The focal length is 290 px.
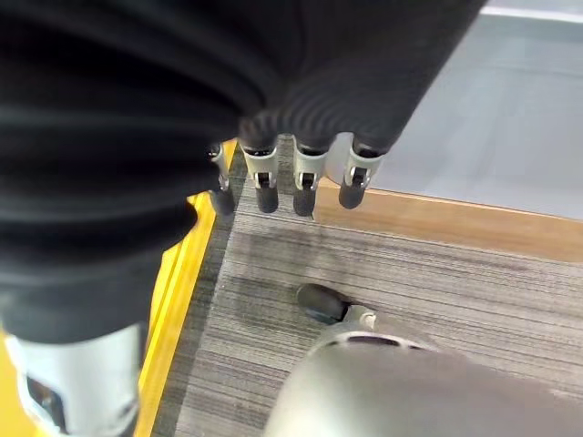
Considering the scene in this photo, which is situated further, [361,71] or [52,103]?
[361,71]

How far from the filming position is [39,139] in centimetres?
4.9

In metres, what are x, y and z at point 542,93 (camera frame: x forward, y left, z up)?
(0.195, -0.183, 0.096)

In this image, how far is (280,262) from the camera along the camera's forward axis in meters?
0.59

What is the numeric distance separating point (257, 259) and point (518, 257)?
0.47m

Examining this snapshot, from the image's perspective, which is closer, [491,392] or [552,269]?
[491,392]

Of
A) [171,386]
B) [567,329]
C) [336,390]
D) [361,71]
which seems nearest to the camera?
[361,71]

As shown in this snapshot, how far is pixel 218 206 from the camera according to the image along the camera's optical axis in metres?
0.18

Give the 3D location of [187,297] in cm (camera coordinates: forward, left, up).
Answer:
(52.1, 16.4, -11.8)

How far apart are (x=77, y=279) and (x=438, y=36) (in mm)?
91

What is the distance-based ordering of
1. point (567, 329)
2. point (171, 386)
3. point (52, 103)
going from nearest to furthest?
point (52, 103) < point (567, 329) < point (171, 386)

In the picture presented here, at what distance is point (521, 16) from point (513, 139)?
5.64 inches

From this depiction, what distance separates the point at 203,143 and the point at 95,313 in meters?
0.05

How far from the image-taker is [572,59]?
0.16 metres

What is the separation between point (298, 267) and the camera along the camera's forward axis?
58.2 cm

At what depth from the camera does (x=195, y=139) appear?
0.07m

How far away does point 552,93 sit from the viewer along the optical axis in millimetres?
192

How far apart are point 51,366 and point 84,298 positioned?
41 mm

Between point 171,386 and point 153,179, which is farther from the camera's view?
point 171,386

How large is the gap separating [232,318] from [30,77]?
0.59 m

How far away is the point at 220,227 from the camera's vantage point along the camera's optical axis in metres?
0.63

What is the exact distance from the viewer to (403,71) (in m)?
0.07

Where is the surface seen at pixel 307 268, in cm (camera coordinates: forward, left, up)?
(57.7, -6.1, -7.3)
